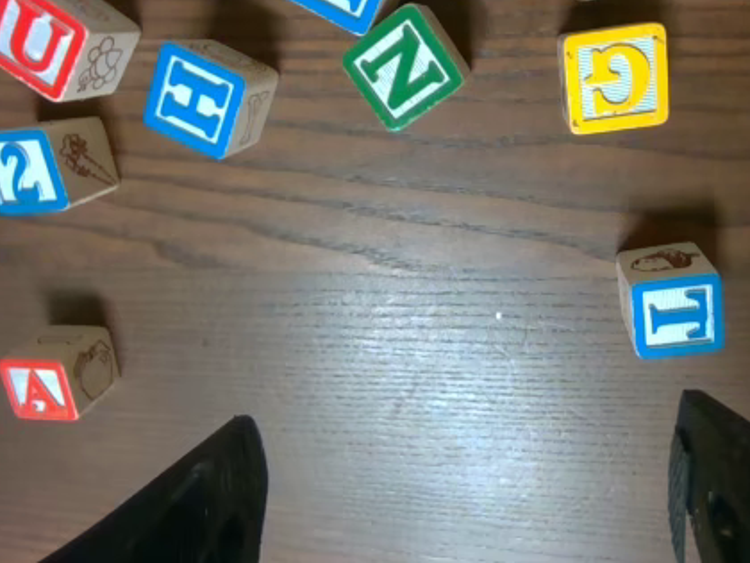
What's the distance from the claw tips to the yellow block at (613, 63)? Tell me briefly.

About 12.8 centimeters straight-line.

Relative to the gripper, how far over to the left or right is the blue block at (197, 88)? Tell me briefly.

Probably 8.4 centimeters to the left.

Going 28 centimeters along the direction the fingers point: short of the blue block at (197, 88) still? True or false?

False.

